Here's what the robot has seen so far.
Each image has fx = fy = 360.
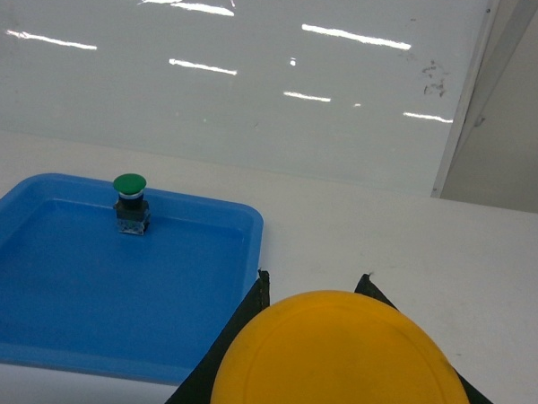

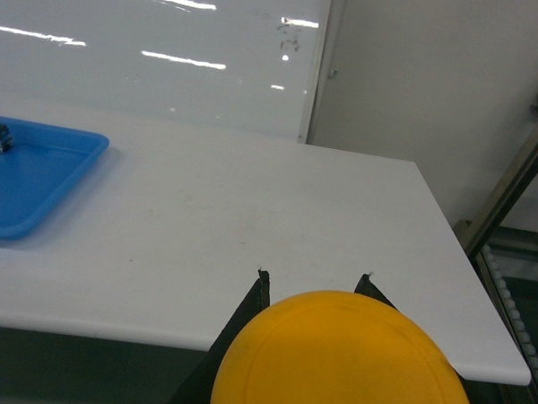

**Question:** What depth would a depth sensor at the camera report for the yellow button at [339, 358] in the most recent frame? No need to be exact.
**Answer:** 6 cm.

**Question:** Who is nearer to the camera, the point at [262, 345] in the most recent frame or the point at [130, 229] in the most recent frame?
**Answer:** The point at [262, 345] in the most recent frame.

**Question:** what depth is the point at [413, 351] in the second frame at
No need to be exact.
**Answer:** 7 cm.

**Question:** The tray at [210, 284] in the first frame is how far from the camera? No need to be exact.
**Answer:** 43 cm.

